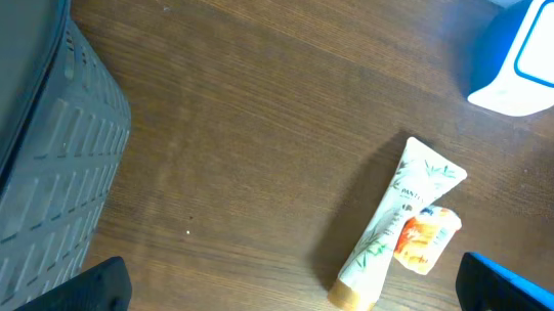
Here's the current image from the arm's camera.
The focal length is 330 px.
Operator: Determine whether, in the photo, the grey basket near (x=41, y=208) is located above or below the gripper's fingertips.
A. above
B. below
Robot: A
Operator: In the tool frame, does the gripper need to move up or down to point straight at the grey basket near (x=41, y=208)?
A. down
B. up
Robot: A
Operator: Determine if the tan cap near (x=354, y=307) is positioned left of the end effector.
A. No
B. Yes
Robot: A
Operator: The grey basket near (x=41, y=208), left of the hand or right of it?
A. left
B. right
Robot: A
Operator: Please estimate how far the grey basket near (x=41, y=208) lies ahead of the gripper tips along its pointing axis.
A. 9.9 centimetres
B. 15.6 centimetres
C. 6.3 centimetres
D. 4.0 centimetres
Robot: C
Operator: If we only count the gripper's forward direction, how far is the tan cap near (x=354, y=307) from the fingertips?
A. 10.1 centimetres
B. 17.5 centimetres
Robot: B
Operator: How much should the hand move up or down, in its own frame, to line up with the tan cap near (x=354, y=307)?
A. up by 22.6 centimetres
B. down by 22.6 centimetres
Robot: B
